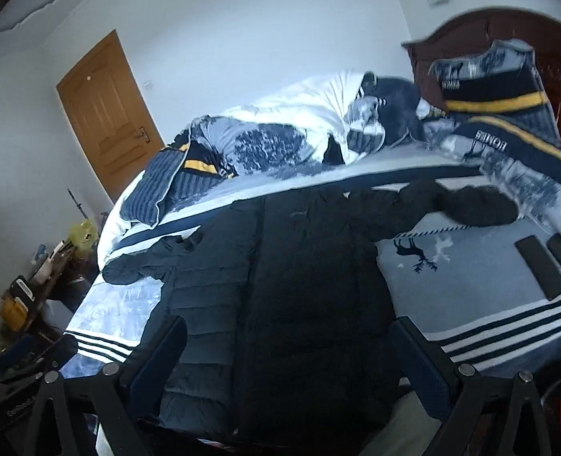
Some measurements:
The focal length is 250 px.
3D dist the surface at x=455, y=341 to the surface at x=178, y=410 ... 449 mm
lens-to-surface at x=455, y=341 distance ... 273 mm
the surface at x=319, y=210 depth value ... 590 mm
nearest to cam (the surface at x=367, y=294|the surface at x=265, y=364) ... the surface at x=265, y=364
point-to-point distance the surface at x=265, y=364–the surface at x=367, y=294 ... 195 mm
the surface at x=245, y=376/the surface at x=331, y=288 closer to camera ... the surface at x=245, y=376
the surface at x=178, y=410 depth (from camera) ... 288 mm
